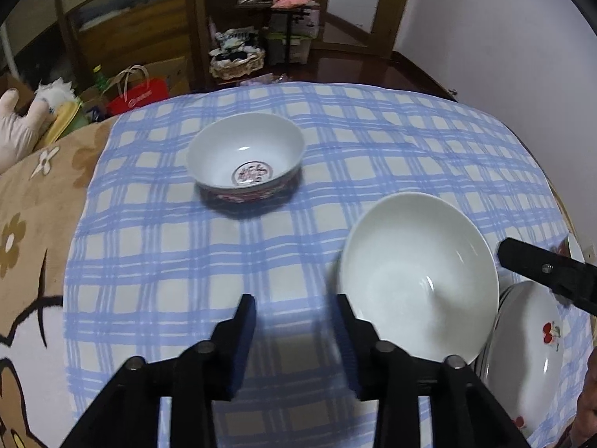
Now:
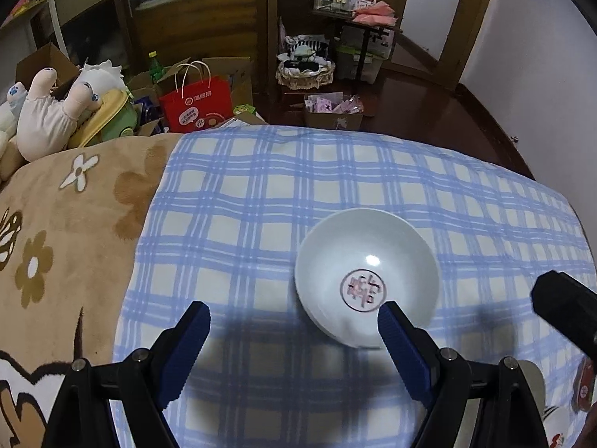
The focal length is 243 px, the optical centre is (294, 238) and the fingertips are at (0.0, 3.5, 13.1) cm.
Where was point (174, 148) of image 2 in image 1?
[115, 122]
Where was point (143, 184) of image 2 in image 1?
[93, 152]
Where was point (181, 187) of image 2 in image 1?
[120, 144]
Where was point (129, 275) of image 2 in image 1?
[81, 210]
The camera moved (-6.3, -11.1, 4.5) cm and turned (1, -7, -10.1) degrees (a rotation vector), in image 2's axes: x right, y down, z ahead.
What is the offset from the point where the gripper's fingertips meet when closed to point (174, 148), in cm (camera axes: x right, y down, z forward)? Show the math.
Match in image 1: (115, 122)
Lens distortion: too large to triangulate
Estimated depth ≈ 26.8 cm
Right of the camera ≈ -15.4 cm
Down from the camera ≈ -11.5 cm
From the fingertips = (right, down, depth) − fingertips = (-15.4, -11.5, 26.8) − (0.0, 3.5, 13.1) = (-15.4, -15.0, 13.7) cm
Is that point where the fingertips would close? no
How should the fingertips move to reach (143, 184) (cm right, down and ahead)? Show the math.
Match in image 1: (93, 152)
Lens distortion: too large to triangulate
Estimated depth ≈ 25.0 cm
Right of the camera ≈ -18.5 cm
Down from the camera ≈ -6.6 cm
From the fingertips = (right, down, depth) − fingertips = (-18.5, -6.6, 25.0) − (0.0, 3.5, 13.1) = (-18.5, -10.1, 11.9) cm
Is that point where the fingertips would close? no
